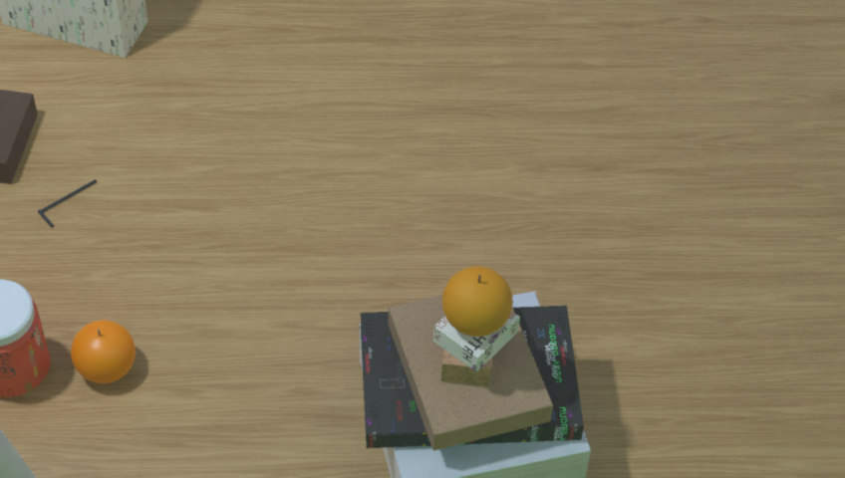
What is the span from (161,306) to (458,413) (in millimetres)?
381

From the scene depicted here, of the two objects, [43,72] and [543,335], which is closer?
[543,335]

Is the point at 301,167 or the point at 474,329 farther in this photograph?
the point at 301,167

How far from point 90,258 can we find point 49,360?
140 mm

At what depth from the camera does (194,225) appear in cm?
184.4

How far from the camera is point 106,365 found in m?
1.68

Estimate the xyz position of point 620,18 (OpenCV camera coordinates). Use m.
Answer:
(0.237, -0.265, 2.054)

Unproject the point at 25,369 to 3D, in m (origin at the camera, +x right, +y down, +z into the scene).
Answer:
(-0.388, 0.128, 1.675)

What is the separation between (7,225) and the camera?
1837 mm

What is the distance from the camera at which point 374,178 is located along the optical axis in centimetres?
189.1

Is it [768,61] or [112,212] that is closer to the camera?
[112,212]

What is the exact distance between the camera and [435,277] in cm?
181.0

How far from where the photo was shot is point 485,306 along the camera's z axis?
1.51m

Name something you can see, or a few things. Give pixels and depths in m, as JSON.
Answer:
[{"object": "box", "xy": [461, 402], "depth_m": 1.574}]

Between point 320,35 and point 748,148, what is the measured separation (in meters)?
0.52

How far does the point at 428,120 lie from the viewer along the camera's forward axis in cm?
194.5

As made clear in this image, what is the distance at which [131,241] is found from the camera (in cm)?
182.8

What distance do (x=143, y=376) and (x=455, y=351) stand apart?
35.4cm
